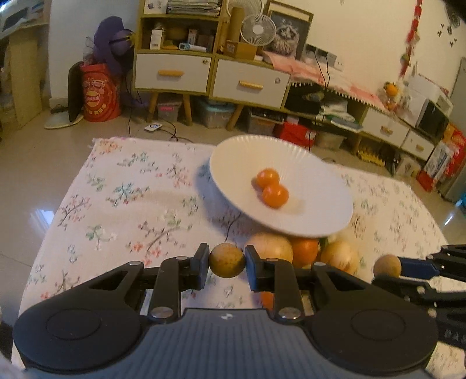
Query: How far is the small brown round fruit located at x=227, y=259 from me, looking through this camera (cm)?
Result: 14 cm.
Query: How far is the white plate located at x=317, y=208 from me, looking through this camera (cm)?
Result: 29 cm.
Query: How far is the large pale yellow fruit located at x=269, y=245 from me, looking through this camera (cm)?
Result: 19 cm.
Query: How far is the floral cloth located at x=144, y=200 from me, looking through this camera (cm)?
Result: 25 cm.
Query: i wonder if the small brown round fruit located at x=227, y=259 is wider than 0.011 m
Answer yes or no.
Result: yes
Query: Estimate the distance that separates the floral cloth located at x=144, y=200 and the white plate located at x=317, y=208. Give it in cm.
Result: Approximately 23 cm.
